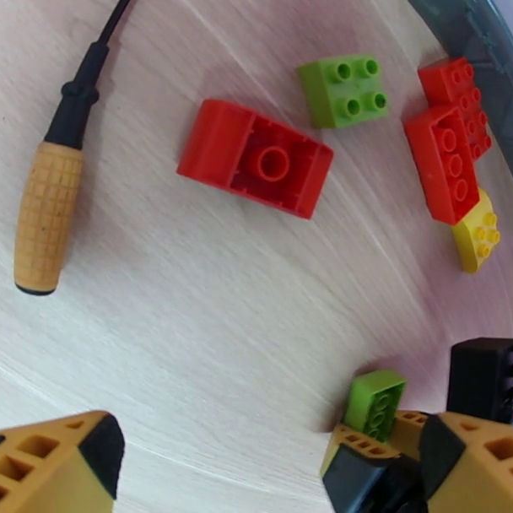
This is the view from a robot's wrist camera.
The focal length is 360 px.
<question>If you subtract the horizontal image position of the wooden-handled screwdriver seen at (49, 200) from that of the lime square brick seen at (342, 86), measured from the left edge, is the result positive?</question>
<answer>yes</answer>
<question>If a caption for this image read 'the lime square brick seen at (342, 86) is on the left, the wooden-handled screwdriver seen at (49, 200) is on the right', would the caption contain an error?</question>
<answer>yes</answer>
